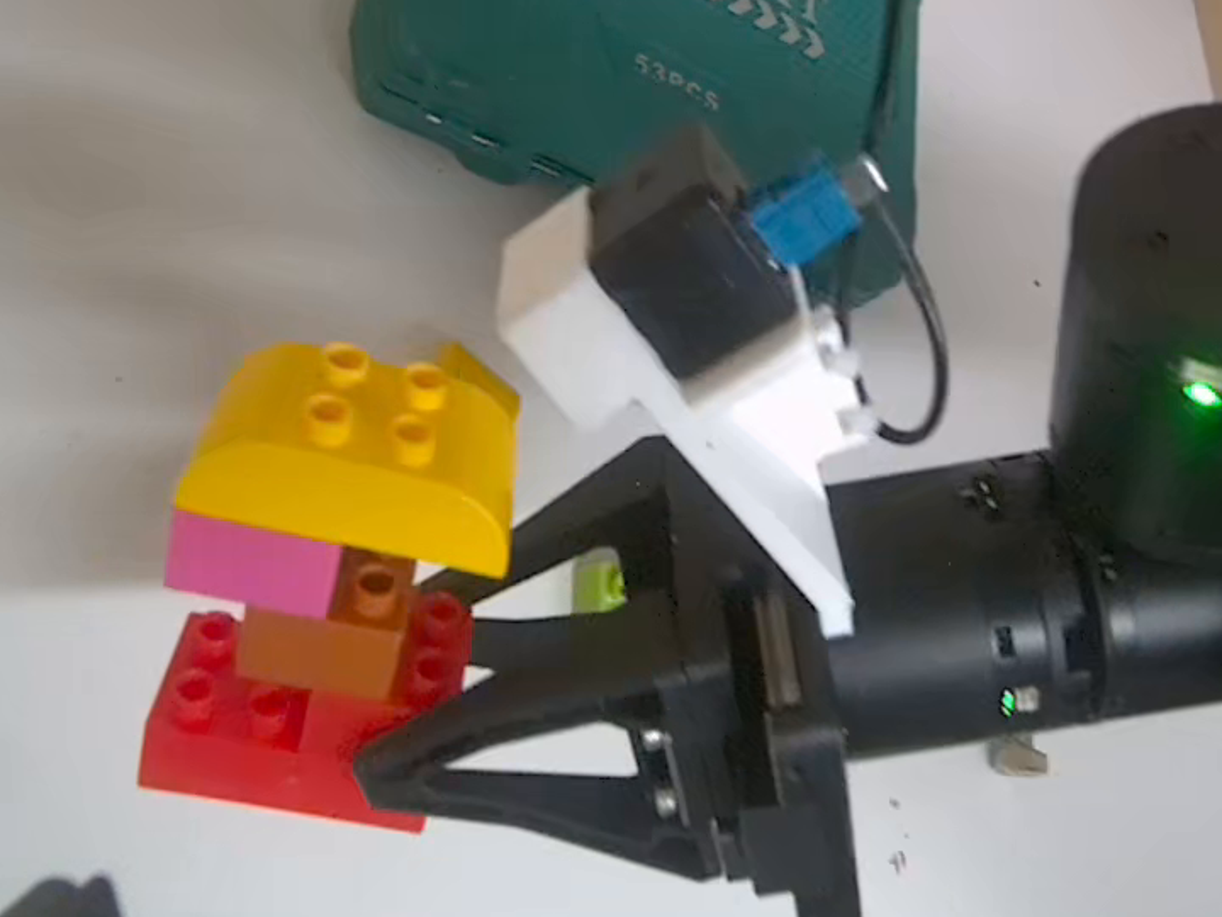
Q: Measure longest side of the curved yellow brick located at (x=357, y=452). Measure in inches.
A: I'd put the curved yellow brick located at (x=357, y=452) at 2.5 inches.
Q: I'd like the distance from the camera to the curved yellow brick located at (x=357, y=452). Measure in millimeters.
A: The depth is 233 millimeters.
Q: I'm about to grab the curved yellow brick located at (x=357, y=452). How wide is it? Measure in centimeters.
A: Just about 3.7 centimeters.
